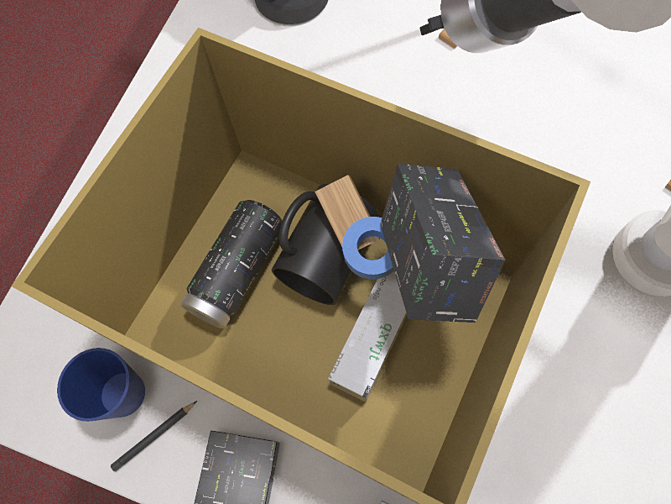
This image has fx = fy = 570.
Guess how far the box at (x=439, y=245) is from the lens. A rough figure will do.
Approximately 0.44 m
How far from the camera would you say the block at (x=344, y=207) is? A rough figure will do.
Approximately 0.61 m
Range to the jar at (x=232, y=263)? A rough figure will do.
Approximately 0.65 m
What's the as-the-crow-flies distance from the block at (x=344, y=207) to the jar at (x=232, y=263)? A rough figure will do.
Approximately 0.14 m
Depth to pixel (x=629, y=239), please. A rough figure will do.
Approximately 0.67 m
